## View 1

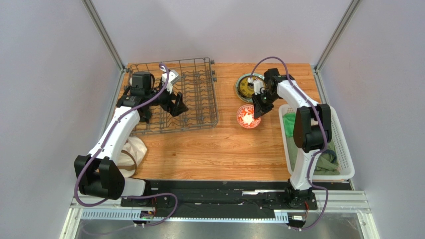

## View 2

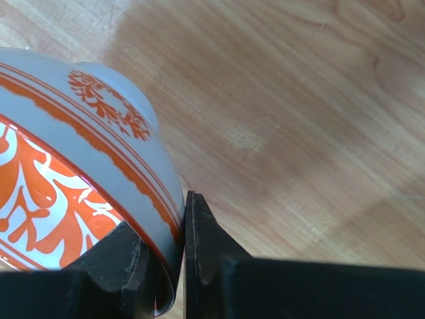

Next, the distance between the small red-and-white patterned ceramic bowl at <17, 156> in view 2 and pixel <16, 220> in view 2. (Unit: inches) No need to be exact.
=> Around 1 inch.
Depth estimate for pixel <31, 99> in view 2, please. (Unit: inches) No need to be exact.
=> Around 3 inches.
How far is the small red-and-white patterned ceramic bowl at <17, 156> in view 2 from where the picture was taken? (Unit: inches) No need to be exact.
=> Around 6 inches.
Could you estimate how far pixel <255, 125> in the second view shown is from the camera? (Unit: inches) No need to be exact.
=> Around 7 inches.
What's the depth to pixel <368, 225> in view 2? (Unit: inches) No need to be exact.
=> Around 8 inches.
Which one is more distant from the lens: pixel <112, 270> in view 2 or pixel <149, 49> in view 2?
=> Pixel <149, 49> in view 2.
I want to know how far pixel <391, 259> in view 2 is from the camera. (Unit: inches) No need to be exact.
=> Around 8 inches.
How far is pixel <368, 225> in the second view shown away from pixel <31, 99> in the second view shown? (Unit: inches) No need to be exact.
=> Around 7 inches.
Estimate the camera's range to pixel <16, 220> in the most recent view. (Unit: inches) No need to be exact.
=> Around 6 inches.
